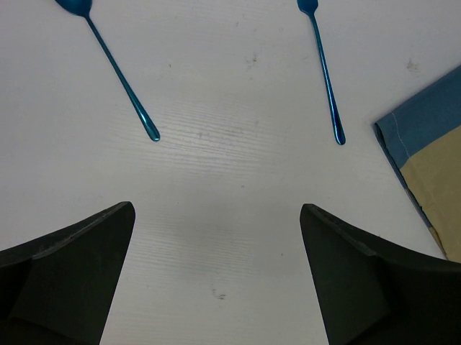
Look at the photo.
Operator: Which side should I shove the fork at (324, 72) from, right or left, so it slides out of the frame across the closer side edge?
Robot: left
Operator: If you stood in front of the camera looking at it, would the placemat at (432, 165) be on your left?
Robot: yes
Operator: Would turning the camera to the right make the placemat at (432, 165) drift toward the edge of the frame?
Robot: no
